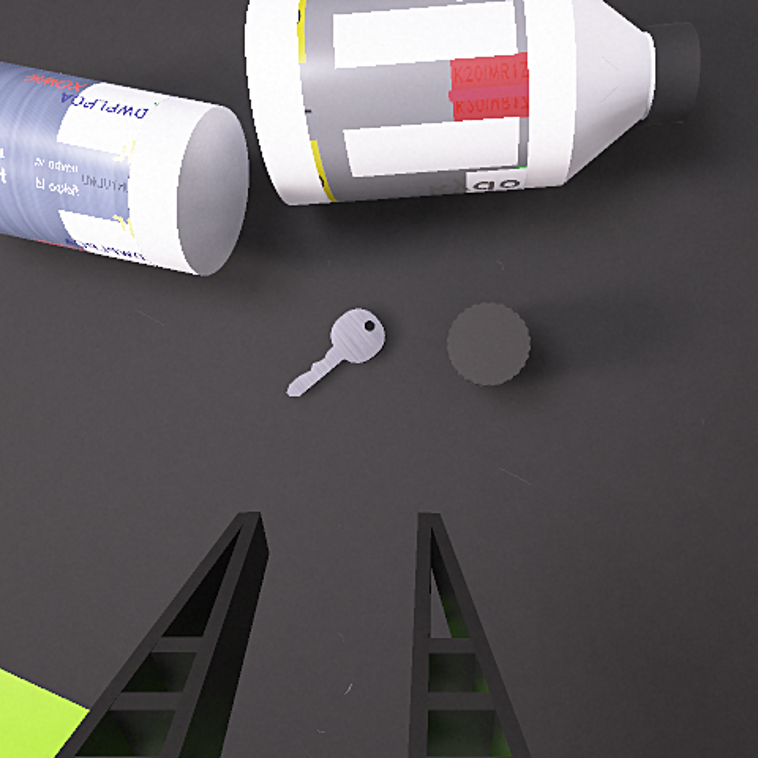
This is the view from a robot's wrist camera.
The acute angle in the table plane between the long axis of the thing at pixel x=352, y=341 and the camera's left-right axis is 40 deg.
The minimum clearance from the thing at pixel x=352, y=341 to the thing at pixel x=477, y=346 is 1 inch.
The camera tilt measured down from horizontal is 82 deg.
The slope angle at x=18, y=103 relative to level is 19 deg.
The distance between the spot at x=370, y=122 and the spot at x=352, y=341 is 3 inches.
